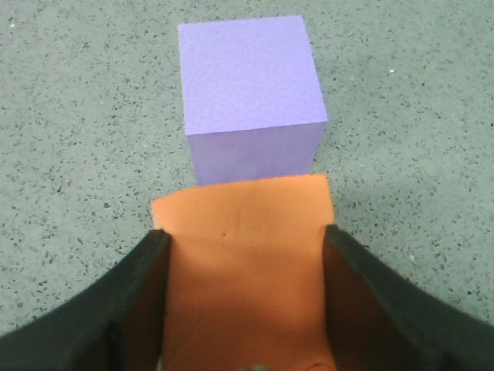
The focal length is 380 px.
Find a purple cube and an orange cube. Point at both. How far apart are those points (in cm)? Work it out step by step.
Purple cube: pixel (252, 97), depth ≈ 16.4 cm
Orange cube: pixel (245, 255), depth ≈ 11.3 cm
Gap in the image plane ≈ 5.7 cm
Depth gap = 16.4 − 11.3 = 5.1 cm
Distance = √(gap in the image plane² + depth gap²) = √(5.7² + 5.1²) = 7.6 cm
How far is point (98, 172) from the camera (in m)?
0.21
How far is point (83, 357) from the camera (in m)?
0.06
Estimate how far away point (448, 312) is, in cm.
7.3
